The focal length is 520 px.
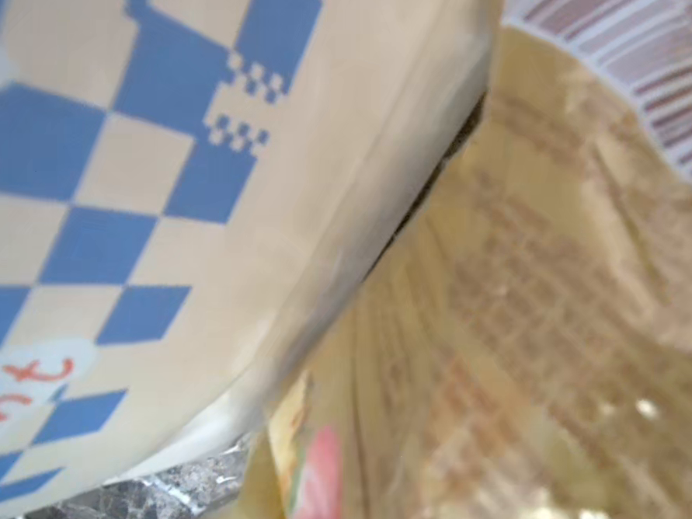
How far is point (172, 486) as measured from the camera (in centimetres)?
23.4

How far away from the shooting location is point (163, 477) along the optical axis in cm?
23.7

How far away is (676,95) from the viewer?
0.060 meters

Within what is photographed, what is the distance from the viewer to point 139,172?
0.082m

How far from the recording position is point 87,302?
0.092 m

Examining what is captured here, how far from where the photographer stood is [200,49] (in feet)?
0.254
